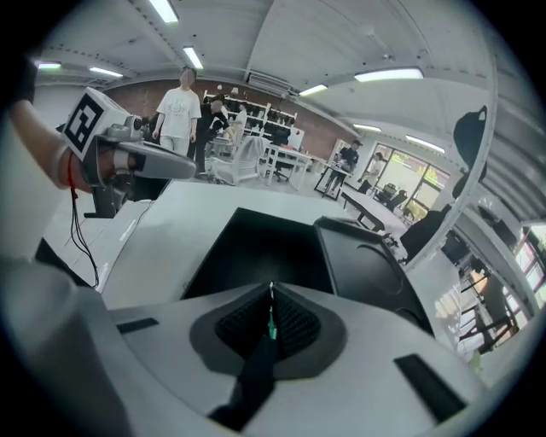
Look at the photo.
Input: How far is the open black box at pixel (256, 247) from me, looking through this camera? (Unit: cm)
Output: 20.6 cm
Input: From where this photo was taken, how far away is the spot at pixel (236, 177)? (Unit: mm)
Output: 1348 mm
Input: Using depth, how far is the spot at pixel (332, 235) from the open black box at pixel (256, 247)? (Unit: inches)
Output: 4.7 in
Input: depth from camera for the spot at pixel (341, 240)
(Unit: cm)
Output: 17.1 cm
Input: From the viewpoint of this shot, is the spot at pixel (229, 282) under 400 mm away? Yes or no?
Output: yes
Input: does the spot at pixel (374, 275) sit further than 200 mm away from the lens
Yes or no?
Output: no
